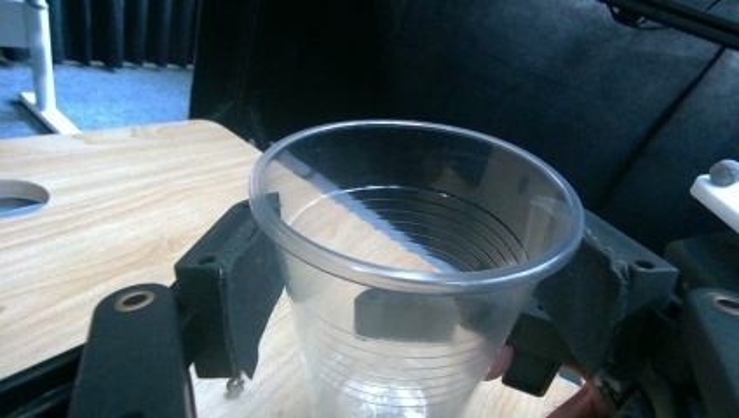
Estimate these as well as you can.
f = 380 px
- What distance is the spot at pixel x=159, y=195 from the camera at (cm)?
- 34.2 cm
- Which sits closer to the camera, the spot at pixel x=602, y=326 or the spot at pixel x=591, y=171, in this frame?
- the spot at pixel x=602, y=326
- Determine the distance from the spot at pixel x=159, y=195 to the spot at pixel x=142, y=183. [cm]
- 2.3 cm
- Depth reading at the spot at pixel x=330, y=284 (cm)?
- 6.9 cm
